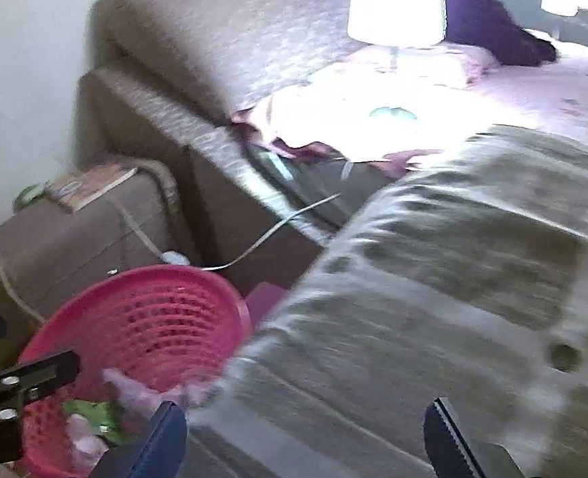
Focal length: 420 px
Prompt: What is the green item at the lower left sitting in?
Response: The green item is inside a pink plastic basket.

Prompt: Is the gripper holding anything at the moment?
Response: No, nothing can be seen held between the gripper's fingers.

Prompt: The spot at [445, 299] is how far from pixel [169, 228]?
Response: 85 cm

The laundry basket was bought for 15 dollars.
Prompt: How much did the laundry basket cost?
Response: 15 dollars

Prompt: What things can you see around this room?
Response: I can see a pink basket with a few items in it, a large grey-green cloth, a white cable, a lit lamp, pink bedding and a dark cushion.

